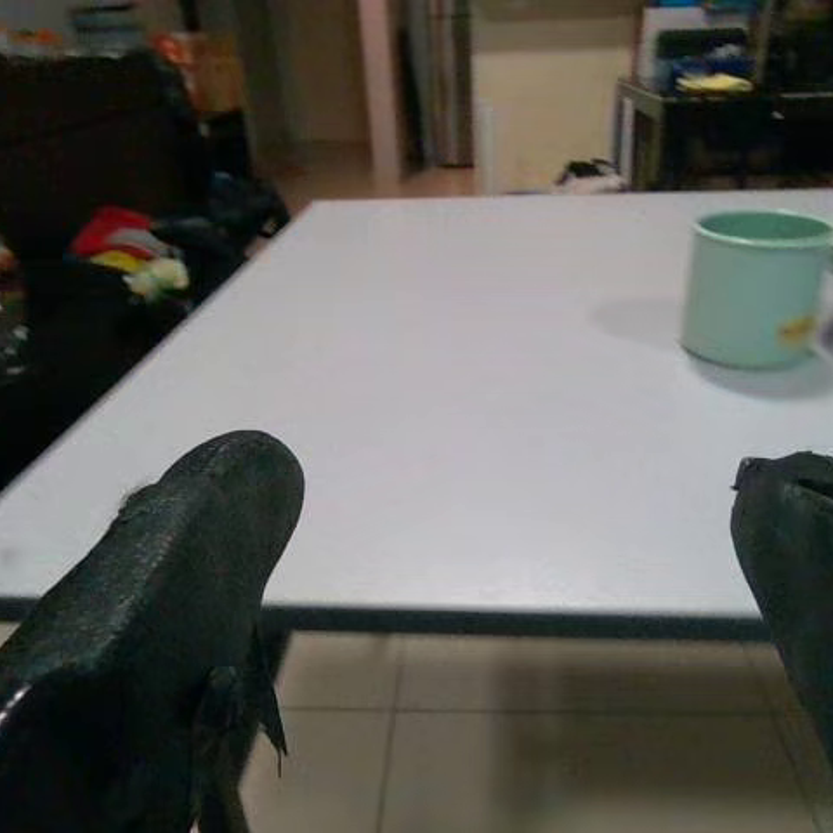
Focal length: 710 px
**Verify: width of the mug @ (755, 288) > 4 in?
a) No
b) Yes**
a

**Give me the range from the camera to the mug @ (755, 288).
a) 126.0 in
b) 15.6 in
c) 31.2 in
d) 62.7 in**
b

